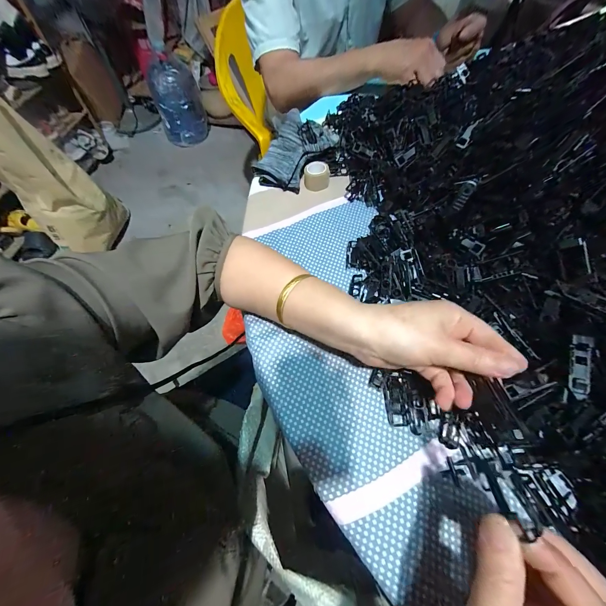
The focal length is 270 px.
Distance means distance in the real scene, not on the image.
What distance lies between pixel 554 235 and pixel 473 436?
21.2 centimetres

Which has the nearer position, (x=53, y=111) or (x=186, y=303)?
(x=186, y=303)

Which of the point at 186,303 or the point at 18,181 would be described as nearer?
the point at 186,303

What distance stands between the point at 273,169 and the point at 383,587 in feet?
1.588

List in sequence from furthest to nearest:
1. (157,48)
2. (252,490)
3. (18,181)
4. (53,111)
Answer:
(157,48) > (53,111) > (18,181) > (252,490)

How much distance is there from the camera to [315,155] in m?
0.407

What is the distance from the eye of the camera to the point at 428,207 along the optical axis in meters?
0.330

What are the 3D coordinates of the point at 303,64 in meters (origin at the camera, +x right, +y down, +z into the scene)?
(0.002, -0.506, 0.568)

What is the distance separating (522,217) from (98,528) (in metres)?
0.459

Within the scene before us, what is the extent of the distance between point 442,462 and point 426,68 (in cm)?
67.9

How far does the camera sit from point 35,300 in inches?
6.52

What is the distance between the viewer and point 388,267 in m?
0.304

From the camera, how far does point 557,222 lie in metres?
0.265

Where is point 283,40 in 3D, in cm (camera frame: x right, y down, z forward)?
(-4.5, -61.7, 62.8)

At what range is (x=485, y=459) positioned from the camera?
0.235 meters

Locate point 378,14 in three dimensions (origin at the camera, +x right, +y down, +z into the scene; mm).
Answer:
(205, -778, 721)

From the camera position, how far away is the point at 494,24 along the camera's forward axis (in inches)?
61.39

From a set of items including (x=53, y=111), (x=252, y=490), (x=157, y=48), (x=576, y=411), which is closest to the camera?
(x=576, y=411)

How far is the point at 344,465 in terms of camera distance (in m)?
0.237

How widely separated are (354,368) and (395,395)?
0.047m

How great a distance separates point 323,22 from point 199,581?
1038mm

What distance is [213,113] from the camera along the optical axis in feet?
6.571

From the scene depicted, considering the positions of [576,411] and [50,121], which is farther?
[50,121]
